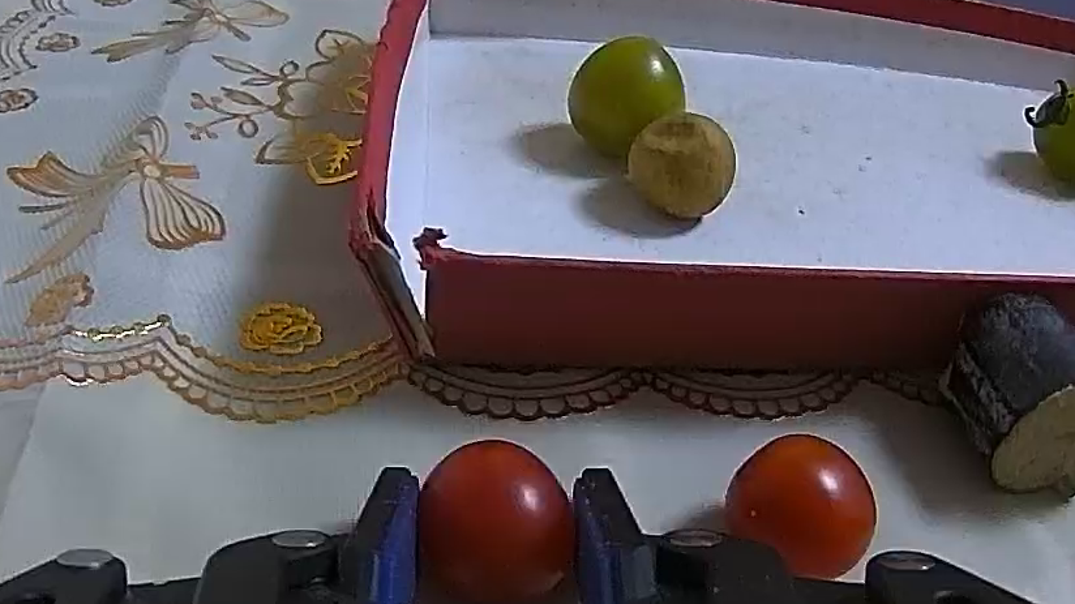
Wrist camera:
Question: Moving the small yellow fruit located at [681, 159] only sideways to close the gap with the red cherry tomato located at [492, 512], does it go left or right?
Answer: Left

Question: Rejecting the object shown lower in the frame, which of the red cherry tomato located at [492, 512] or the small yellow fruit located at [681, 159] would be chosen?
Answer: The small yellow fruit

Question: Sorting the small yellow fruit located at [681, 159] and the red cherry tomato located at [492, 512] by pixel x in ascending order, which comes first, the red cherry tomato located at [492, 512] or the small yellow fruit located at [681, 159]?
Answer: The red cherry tomato

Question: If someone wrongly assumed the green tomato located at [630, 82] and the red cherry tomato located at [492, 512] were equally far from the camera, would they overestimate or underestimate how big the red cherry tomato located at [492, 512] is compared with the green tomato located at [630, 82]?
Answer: Overestimate

